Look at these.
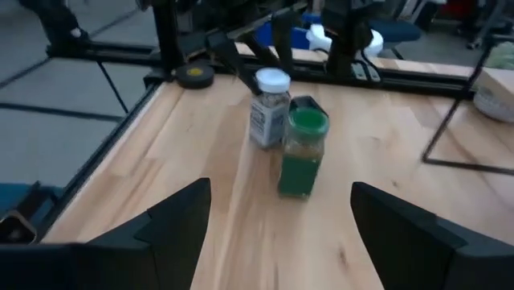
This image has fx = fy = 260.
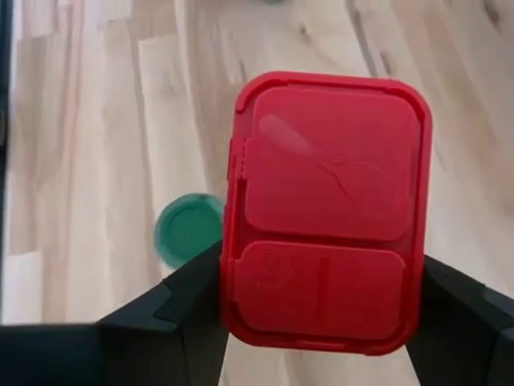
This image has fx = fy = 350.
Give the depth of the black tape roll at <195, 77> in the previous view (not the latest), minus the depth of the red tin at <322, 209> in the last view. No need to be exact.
43 cm
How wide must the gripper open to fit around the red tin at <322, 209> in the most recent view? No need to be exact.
5 cm
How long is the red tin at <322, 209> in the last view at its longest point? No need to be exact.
6 cm
